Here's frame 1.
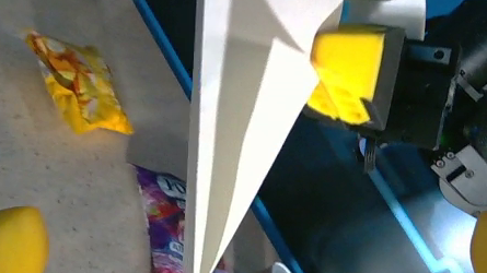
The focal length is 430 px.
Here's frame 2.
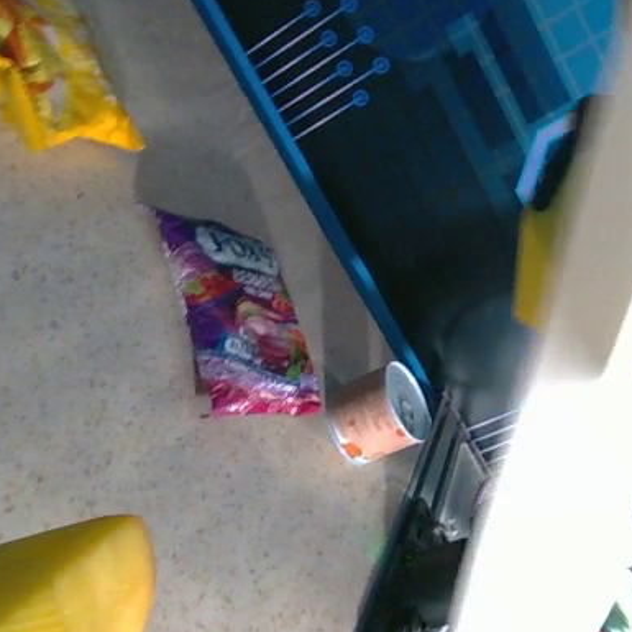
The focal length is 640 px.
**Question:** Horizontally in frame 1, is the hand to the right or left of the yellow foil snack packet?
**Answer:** Right.

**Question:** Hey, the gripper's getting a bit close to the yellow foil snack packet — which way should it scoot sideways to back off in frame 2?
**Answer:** Right.

